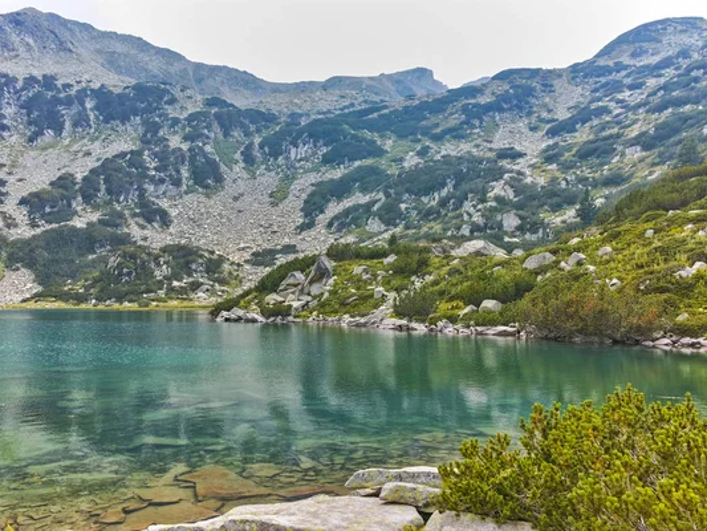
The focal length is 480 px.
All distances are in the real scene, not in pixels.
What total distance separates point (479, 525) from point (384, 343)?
1852 inches

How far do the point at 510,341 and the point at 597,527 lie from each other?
1962 inches

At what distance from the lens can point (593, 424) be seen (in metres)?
8.62

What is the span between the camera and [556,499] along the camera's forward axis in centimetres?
769

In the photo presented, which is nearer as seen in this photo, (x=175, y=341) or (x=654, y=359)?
(x=654, y=359)

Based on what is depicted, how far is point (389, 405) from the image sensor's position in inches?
1010

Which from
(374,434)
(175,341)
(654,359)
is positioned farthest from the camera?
(175,341)

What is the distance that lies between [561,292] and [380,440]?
43484 mm

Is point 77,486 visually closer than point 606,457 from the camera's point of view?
No

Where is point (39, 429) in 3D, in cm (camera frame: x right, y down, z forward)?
(-1372, 715, 2048)

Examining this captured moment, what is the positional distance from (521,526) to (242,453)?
12.3 m

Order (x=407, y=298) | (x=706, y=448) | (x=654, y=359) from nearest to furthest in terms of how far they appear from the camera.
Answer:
(x=706, y=448) < (x=654, y=359) < (x=407, y=298)

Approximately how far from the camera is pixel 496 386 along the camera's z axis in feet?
97.0

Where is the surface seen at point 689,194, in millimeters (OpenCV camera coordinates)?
(49929, -10550, 73364)

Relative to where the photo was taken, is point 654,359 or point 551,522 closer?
point 551,522

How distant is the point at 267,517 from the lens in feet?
29.9

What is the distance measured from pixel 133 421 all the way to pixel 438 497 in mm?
17905

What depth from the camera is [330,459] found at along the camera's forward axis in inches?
667

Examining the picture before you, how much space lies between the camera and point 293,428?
21.2 m

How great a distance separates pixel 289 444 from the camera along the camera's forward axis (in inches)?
743

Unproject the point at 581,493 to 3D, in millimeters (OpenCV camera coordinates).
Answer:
(3147, 3146, 6750)

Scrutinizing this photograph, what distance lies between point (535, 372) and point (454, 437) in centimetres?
1687

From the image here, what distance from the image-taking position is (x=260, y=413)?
78.4 feet
